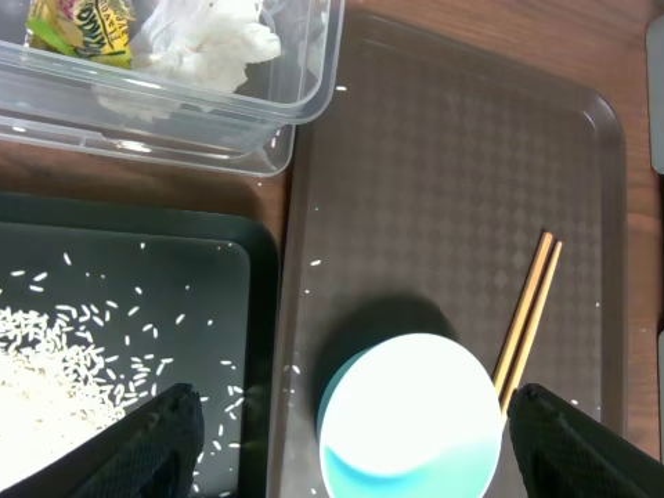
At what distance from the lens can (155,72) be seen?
0.241 m

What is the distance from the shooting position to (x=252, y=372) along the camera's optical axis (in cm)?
27.7

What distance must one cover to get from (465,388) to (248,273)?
0.525 feet

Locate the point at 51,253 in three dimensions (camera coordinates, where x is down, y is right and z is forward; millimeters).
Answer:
(3, -153, 252)

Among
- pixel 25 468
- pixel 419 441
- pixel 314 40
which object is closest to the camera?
pixel 314 40

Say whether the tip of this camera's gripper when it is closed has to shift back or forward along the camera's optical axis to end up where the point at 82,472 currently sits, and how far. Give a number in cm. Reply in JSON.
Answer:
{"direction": "back", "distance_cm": 3.4}

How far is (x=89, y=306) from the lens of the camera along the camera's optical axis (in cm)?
25.5

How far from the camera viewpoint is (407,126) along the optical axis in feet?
1.100

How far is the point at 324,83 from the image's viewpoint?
0.204 metres

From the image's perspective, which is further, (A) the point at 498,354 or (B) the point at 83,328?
(A) the point at 498,354

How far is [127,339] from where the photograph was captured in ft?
0.851

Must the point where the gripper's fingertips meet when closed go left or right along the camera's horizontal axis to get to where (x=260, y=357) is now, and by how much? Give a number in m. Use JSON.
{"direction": "left", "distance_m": 0.047}

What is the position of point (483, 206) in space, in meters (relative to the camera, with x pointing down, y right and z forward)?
(-0.033, 0.120, 0.351)

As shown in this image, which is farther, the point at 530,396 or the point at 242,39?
the point at 242,39

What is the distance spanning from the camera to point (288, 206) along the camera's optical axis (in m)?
0.300

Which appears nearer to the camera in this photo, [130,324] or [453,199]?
[130,324]

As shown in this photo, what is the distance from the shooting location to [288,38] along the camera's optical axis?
255 millimetres

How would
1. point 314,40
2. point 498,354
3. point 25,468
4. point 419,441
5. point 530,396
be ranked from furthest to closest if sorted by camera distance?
point 498,354, point 419,441, point 25,468, point 314,40, point 530,396

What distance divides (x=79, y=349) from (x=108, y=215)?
7.5 centimetres

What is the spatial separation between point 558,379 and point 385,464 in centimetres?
16.4

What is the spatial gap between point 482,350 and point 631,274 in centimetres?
18.4

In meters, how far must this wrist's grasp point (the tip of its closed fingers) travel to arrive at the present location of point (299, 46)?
0.193

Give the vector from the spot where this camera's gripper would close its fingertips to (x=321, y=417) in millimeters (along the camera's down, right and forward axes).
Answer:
(69, -10, 180)

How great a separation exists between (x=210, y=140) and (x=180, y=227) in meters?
0.057

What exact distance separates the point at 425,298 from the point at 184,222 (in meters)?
0.173

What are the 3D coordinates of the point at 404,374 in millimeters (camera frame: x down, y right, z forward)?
(85, 50, 303)

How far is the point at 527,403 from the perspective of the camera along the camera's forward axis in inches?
3.51
